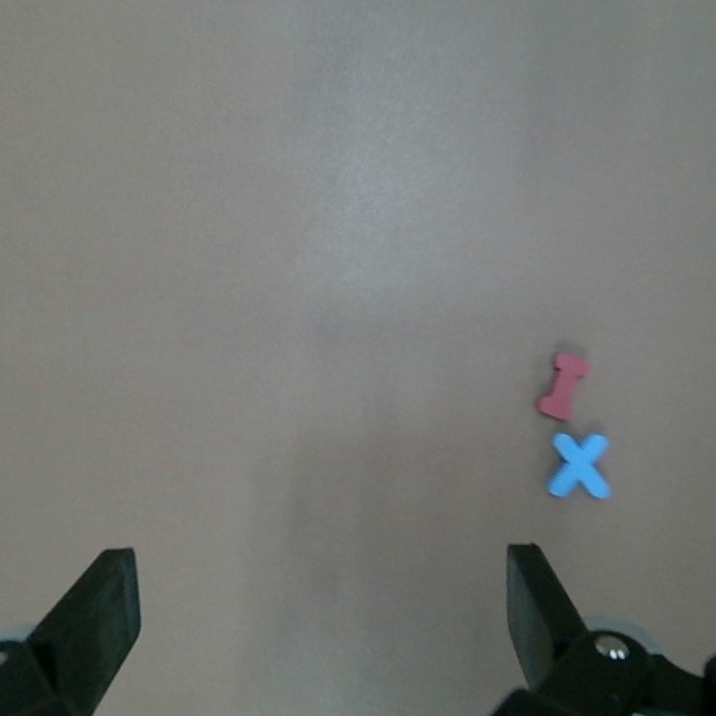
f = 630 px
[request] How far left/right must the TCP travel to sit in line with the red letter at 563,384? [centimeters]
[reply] 11.2 centimeters to the right
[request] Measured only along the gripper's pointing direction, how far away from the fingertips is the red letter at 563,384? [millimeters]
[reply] approx. 153 millimeters
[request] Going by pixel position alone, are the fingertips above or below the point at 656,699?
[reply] above
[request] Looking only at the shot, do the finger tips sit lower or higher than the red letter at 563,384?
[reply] lower
